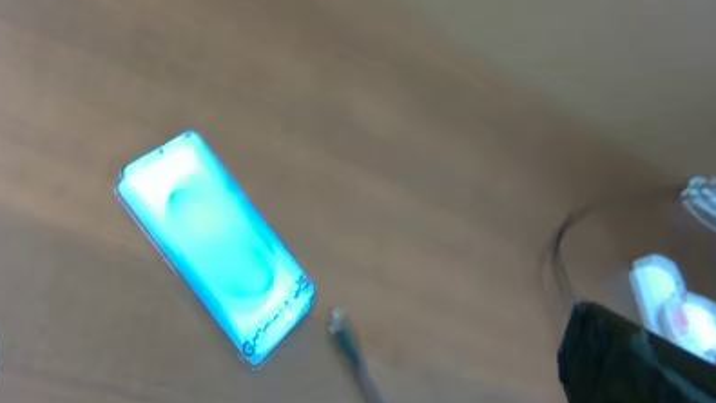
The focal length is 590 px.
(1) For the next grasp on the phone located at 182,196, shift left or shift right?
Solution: Left
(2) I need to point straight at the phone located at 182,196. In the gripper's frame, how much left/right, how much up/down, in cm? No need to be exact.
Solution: Left: 6 cm / down: 14 cm
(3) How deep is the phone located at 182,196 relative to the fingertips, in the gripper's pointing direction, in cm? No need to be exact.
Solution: 25 cm
